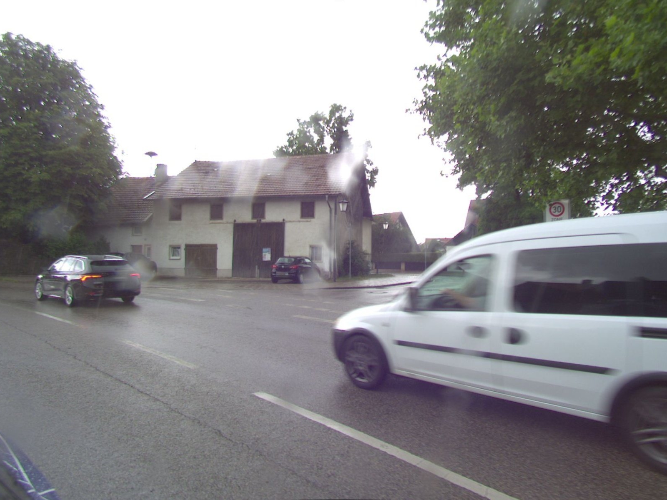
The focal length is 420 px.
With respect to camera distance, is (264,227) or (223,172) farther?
(223,172)

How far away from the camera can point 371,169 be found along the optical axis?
40.8 metres

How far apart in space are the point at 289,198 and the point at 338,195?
3158mm

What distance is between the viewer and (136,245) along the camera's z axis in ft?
97.6

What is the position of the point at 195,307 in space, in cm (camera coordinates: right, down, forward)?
(-394, 160, 1198)

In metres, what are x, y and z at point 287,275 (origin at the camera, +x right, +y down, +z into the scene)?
(-2.42, 1.29, 21.69)

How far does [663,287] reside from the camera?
275 centimetres

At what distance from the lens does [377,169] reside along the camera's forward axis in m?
40.5

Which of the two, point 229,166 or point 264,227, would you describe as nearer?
point 264,227

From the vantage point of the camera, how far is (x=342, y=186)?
2637 centimetres

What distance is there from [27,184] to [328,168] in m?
18.3

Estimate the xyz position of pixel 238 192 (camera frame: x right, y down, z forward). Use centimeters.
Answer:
(-635, -375, 2782)

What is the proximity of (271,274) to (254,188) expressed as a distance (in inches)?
331

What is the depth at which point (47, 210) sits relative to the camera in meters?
24.9

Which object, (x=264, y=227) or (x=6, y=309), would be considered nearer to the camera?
(x=6, y=309)

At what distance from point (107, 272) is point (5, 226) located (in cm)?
1770

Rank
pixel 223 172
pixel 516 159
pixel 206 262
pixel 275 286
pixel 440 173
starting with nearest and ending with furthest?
pixel 516 159
pixel 440 173
pixel 275 286
pixel 206 262
pixel 223 172

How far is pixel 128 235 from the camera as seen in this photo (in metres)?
29.9

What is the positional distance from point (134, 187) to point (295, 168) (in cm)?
1426

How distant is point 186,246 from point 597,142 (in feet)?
82.7

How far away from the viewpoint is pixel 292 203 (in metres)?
27.0

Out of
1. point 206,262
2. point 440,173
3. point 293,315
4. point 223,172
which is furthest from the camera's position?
point 223,172

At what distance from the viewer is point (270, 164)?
3205cm
